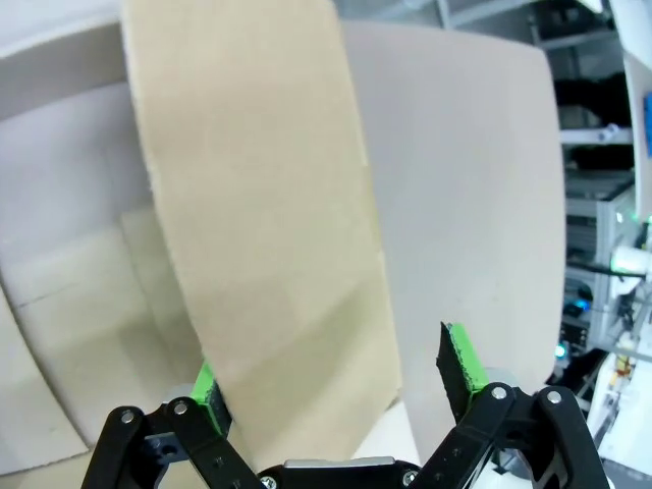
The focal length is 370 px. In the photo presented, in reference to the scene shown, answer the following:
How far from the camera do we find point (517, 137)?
0.43 metres

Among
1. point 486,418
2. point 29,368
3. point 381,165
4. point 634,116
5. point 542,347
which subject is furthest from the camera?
point 634,116

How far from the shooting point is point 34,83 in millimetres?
172

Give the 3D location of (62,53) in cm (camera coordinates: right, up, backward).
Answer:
(-17.8, 13.1, -17.9)

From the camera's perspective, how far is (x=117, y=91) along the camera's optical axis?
0.670 ft

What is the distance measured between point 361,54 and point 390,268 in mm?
200

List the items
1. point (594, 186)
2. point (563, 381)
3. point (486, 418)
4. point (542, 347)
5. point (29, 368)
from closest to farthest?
point (486, 418) → point (29, 368) → point (542, 347) → point (594, 186) → point (563, 381)

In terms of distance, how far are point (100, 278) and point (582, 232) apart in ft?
5.06

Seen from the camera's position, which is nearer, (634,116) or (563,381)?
(634,116)

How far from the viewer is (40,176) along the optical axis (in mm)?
186

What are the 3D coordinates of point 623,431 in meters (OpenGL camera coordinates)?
(1.251, -0.770, -1.073)

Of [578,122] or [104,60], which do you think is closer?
[104,60]

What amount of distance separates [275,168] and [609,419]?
1.82 meters

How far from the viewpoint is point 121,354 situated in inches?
9.04

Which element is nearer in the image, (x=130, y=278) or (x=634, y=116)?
(x=130, y=278)

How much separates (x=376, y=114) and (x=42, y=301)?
306mm

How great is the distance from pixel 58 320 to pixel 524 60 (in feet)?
1.98

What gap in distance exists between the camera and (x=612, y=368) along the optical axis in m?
1.20

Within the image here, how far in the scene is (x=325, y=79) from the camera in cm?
15.8

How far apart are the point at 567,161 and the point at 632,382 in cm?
131.8

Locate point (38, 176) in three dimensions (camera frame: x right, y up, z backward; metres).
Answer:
(-0.187, 0.047, -0.186)

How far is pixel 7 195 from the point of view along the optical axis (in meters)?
0.17

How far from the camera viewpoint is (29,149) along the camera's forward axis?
0.18 meters
